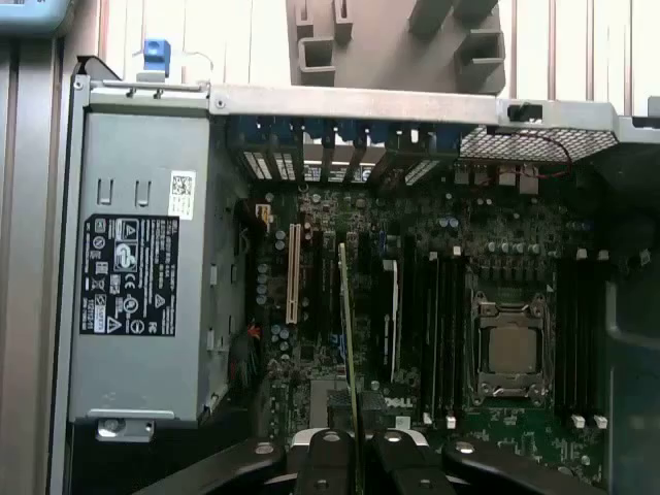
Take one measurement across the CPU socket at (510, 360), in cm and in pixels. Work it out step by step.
Real size ≈ 8.3 cm
Edges: (510, 304), (510, 397)
Size in the image = 397 − 304 = 93 px
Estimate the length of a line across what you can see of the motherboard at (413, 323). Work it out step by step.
Real size ≈ 31.6 cm
Edges: (254, 317), (599, 330)
Size in the image = √((599 − 254)² + (330 − 317)²) = 345 px
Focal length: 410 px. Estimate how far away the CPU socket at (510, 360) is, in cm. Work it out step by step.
Distance from the camera = focal length × real size ÷ size in the image = 410 × 8.3 ÷ 93 = 36.6 cm
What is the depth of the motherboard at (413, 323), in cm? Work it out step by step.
Distance from the camera = focal length × real size ÷ size in the image = 410 × 31.6 ÷ 345 = 37.6 cm
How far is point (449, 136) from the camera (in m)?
0.226
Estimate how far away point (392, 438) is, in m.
0.108
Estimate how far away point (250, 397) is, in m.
0.318
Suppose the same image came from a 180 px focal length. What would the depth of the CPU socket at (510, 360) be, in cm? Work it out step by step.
Distance from the camera = focal length × real size ÷ size in the image = 180 × 8.3 ÷ 93 = 16.1 cm
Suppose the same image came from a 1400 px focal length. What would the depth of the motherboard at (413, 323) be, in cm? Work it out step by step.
Distance from the camera = focal length × real size ÷ size in the image = 1400 × 31.6 ÷ 345 = 128.2 cm
